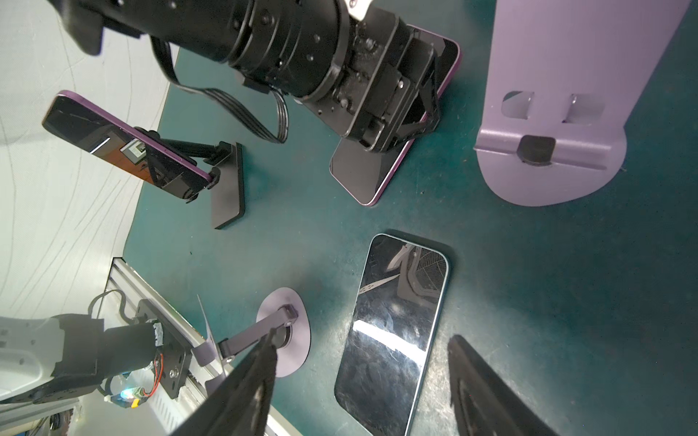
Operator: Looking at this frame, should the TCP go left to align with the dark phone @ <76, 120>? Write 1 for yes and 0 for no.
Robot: 1
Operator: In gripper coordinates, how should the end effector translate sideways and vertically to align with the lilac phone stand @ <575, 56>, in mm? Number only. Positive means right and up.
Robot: 91, 95
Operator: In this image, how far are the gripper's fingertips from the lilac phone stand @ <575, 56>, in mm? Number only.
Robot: 143
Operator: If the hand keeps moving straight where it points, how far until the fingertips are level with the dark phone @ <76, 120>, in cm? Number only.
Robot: 19.9
